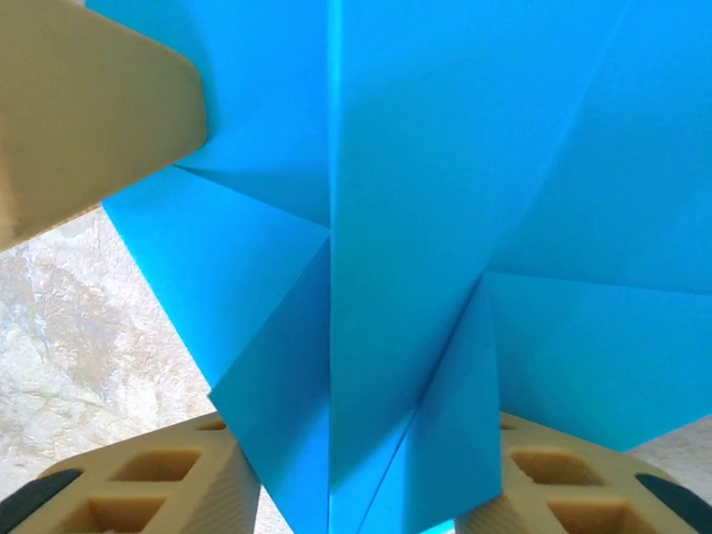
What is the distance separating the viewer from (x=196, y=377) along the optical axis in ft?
0.437

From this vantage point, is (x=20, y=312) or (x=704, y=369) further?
(x=20, y=312)

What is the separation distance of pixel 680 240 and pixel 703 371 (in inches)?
0.97

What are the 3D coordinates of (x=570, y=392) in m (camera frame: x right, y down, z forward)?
(0.041, 0.024, 0.082)

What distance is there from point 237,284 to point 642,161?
0.075 meters

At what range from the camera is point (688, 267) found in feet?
0.241

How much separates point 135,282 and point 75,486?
8.4 centimetres

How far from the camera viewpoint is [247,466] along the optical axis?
0.079 metres

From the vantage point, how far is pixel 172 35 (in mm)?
82

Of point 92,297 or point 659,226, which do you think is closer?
point 659,226

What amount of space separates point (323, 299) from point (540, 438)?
0.045 metres

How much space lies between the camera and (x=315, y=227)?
87 millimetres

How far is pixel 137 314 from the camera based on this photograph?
138 millimetres

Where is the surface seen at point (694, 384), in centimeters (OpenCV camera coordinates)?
(6.1, 2.2, 7.8)

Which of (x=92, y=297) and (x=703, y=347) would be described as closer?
(x=703, y=347)

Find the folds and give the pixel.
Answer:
(445, 223)

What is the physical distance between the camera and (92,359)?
153mm

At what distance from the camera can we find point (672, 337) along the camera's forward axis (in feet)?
0.252
